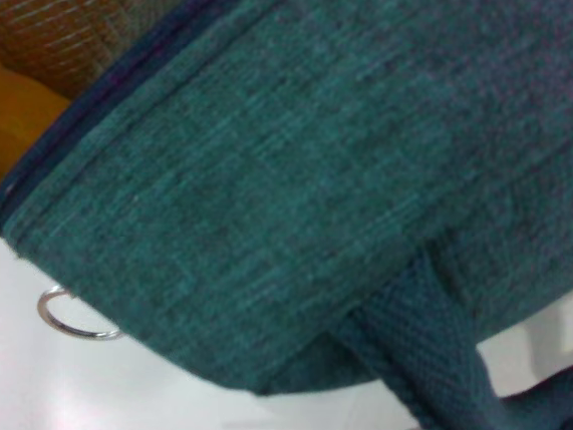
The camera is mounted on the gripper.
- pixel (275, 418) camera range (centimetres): 25.7
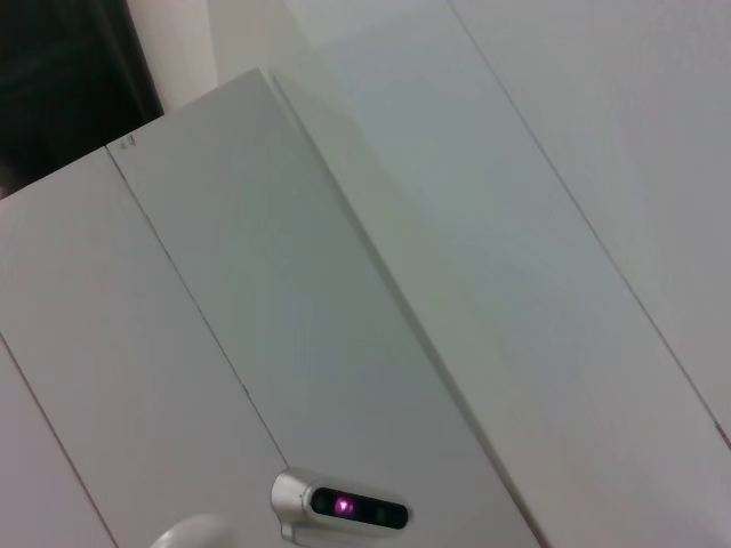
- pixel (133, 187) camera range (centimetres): 145.4
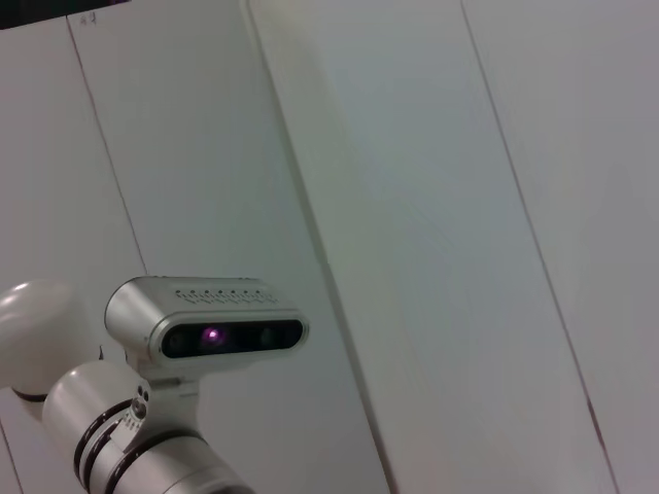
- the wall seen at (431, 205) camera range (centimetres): 78.5
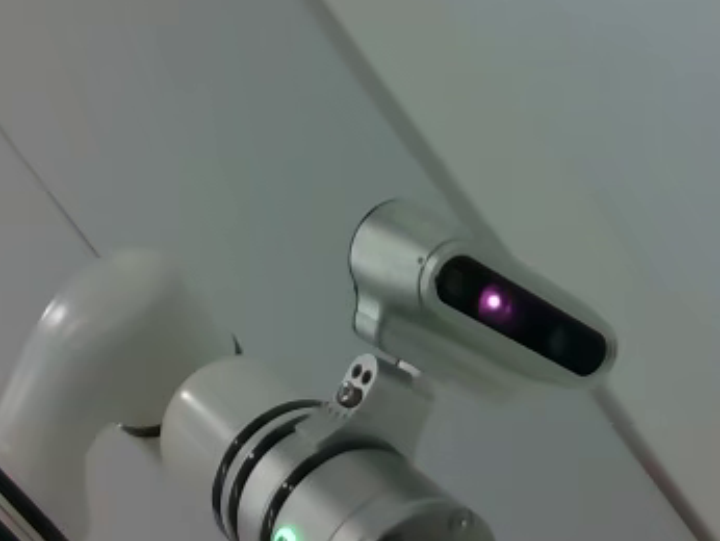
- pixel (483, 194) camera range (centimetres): 137.7
